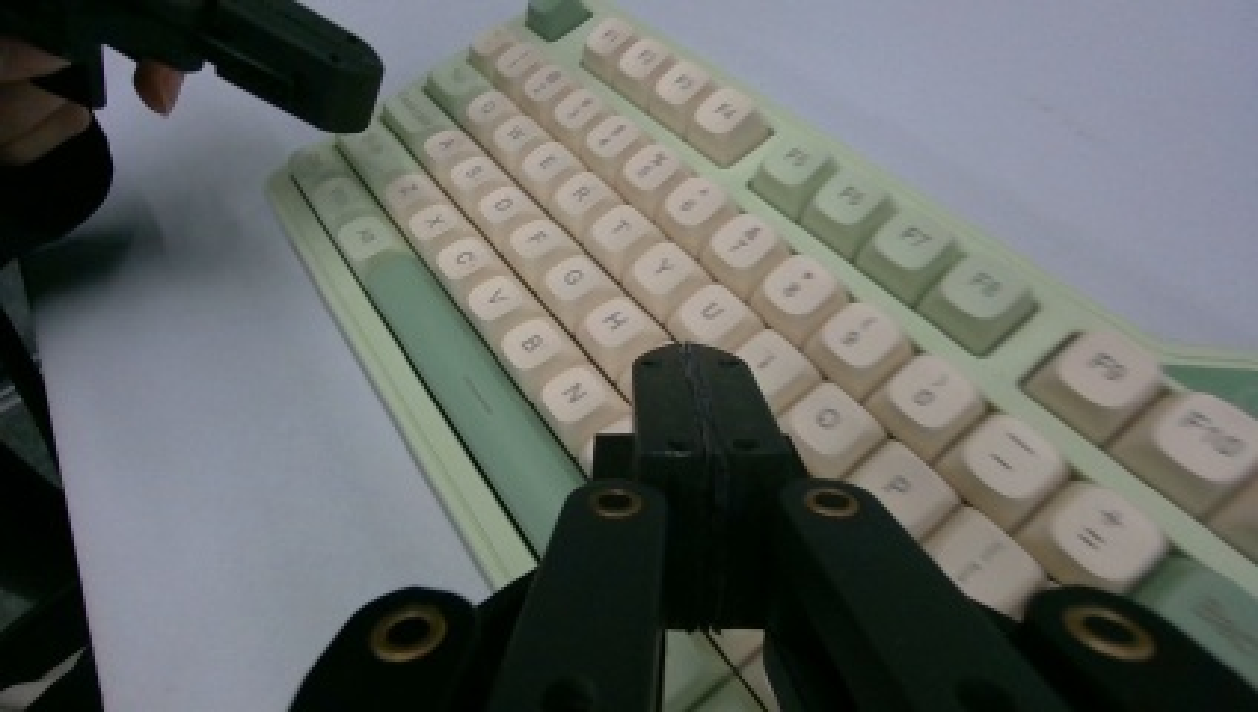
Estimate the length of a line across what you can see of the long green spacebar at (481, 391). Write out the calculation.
Real size ~ 1.8 cm
Edge pixels: (445, 416), (506, 375)
Size in the image = sqrt((506 - 445)**2 + (416 - 375)**2) = 73 px
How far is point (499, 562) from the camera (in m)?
0.136
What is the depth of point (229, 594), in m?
0.169
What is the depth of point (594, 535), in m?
0.063
